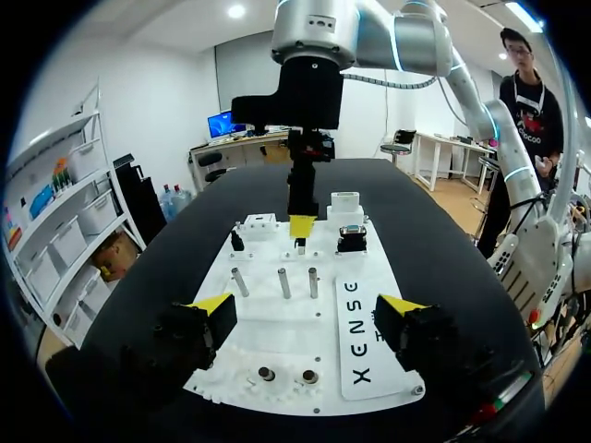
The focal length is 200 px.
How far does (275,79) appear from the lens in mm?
2388

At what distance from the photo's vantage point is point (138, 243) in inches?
45.83

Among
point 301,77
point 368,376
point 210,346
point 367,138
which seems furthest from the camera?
point 367,138

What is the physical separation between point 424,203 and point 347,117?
2667 millimetres

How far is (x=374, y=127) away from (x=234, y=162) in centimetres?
212.8

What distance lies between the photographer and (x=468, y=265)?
21.5cm

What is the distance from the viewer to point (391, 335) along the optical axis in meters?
0.079

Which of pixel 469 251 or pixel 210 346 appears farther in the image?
pixel 469 251

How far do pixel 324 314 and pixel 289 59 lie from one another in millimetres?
266

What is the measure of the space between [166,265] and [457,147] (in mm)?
3782

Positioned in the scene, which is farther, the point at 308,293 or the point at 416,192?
the point at 416,192

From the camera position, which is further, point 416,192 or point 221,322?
point 416,192

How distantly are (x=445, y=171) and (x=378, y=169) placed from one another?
2.903 meters

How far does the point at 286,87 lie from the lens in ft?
0.493

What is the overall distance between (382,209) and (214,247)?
33.8 cm

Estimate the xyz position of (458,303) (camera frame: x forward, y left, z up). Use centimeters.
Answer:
(16.9, -18.9, -9.5)

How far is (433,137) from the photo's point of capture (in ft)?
6.435

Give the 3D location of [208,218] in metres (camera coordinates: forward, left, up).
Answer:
(0.420, 0.227, 0.017)

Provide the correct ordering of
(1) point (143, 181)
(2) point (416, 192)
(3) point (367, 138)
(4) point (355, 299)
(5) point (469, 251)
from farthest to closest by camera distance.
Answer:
(3) point (367, 138), (1) point (143, 181), (2) point (416, 192), (5) point (469, 251), (4) point (355, 299)

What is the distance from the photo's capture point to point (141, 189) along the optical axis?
3.950 feet

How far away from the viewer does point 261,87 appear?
2456 mm

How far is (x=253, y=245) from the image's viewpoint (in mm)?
303

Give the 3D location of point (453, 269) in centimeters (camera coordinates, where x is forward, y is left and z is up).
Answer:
(21.7, -21.7, -6.3)
